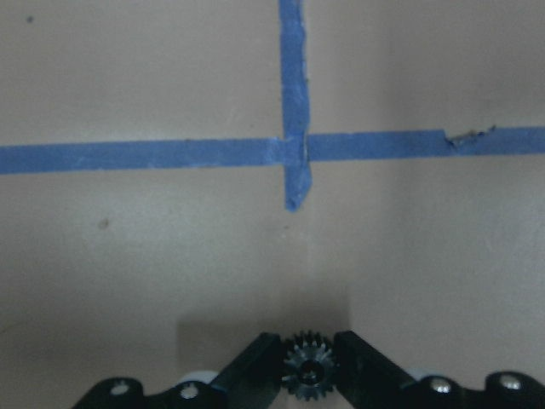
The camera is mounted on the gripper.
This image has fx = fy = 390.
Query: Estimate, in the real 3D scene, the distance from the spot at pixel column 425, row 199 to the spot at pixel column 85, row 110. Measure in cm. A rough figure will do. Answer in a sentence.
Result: The vector from the spot at pixel column 425, row 199 to the spot at pixel column 85, row 110 has a length of 13 cm.
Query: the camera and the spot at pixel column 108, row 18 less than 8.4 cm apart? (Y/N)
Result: N
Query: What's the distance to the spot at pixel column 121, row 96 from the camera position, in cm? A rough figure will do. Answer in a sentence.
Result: The distance from the camera to the spot at pixel column 121, row 96 is 14 cm.
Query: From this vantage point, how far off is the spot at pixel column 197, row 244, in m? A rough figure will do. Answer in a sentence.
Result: The camera is separated from the spot at pixel column 197, row 244 by 0.15 m.
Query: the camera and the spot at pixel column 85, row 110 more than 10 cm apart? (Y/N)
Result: Y
